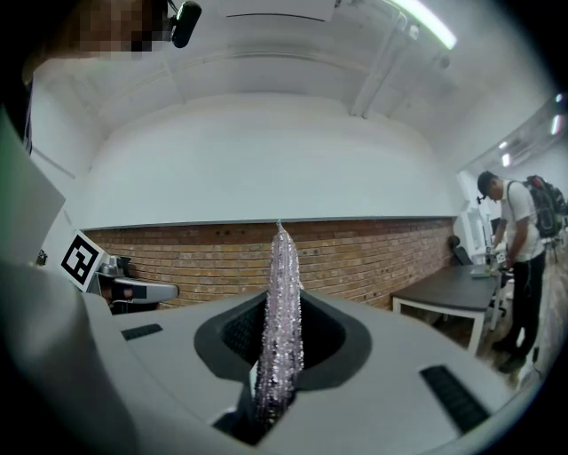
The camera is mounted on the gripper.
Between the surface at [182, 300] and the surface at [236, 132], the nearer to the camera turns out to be the surface at [182, 300].
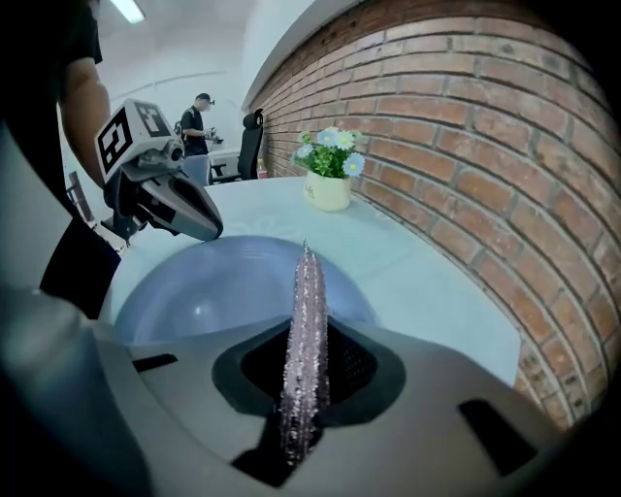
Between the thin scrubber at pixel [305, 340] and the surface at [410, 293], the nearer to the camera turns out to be the thin scrubber at pixel [305, 340].
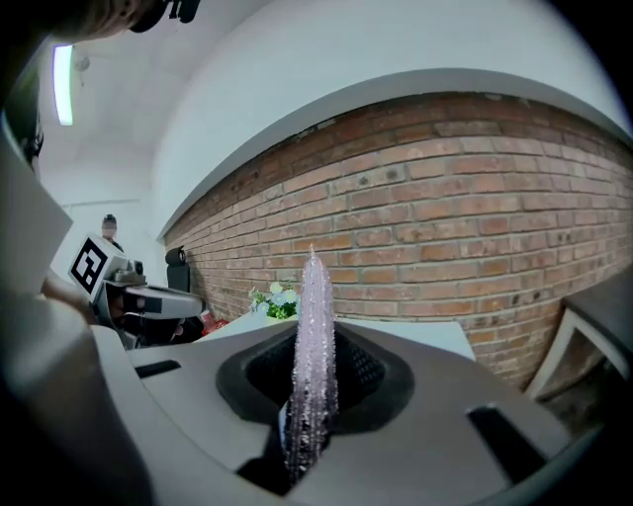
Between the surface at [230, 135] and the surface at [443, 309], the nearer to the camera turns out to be the surface at [443, 309].
